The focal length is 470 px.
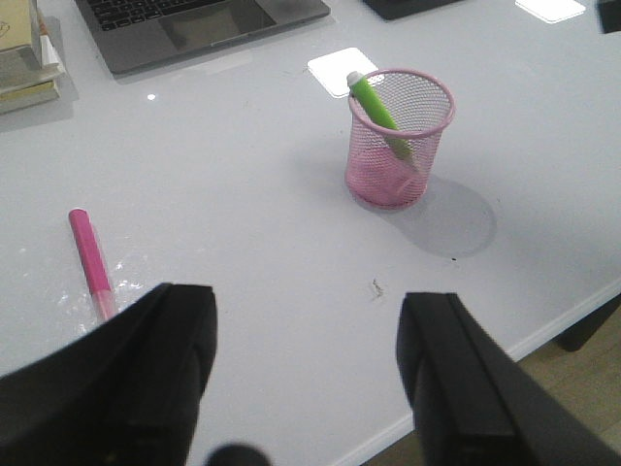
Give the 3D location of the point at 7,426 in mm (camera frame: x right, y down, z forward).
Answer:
(-40, 28, 63)

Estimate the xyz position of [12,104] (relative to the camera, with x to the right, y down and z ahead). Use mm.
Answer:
(-328, -117, 525)

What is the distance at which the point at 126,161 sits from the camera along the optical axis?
1.595ft

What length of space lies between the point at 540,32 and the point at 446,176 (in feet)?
1.03

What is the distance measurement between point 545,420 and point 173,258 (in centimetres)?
37.8

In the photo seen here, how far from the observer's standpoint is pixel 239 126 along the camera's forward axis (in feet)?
1.71

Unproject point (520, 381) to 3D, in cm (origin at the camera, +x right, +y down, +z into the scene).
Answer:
(3.5, 2.9, 8.1)

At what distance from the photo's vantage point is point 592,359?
1.11 metres

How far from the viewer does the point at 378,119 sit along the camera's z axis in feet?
1.35

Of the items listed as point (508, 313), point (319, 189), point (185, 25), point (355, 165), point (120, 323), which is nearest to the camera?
point (120, 323)

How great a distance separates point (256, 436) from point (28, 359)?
0.596 ft

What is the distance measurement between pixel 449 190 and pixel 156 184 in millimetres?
288

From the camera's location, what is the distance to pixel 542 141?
0.52 metres

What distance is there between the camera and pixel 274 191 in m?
0.46

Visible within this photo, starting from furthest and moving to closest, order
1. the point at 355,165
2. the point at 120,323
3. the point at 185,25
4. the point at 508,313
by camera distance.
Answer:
the point at 185,25 > the point at 355,165 > the point at 508,313 > the point at 120,323

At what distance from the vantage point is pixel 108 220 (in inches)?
17.32

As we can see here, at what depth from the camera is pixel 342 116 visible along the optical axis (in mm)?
535

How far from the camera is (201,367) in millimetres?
101

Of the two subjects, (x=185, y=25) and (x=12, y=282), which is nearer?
(x=12, y=282)

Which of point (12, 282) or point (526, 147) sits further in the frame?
point (526, 147)

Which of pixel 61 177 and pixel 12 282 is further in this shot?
pixel 61 177

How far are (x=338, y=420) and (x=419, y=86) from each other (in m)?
0.28

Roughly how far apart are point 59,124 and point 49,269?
0.19 metres
